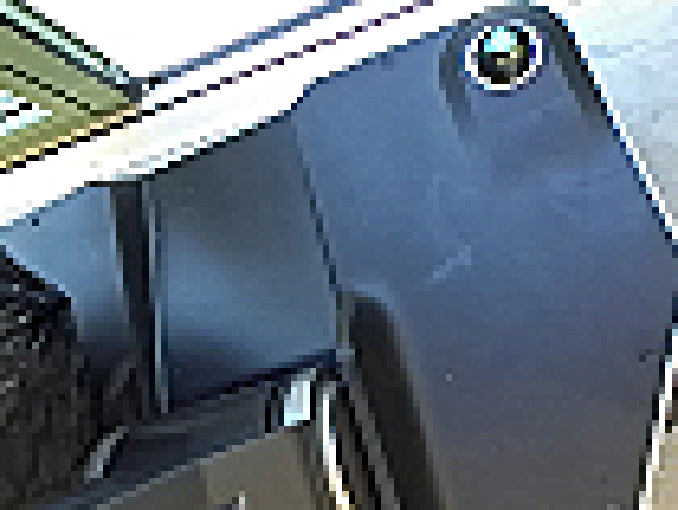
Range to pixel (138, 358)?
Pixel (138, 358) sits about 51.0 cm away.

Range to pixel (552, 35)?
Pixel (552, 35) sits about 43.3 cm away.

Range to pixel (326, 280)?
Pixel (326, 280) sits about 48.1 cm away.

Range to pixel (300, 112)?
Pixel (300, 112) sits about 49.3 cm away.

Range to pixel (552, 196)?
Pixel (552, 196) sits about 41.5 cm away.

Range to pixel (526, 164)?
Pixel (526, 164) sits about 42.4 cm away.

